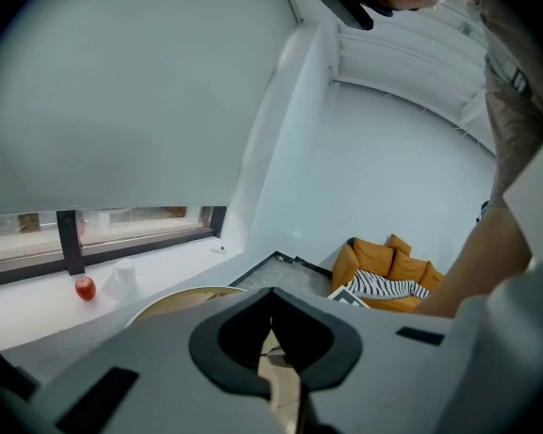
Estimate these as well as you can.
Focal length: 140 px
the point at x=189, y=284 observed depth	58.9 cm
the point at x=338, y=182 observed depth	161.7 cm
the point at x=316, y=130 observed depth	157.3 cm
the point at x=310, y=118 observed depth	125.1 cm
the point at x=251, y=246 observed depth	109.2 cm
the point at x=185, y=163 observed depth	57.7 cm
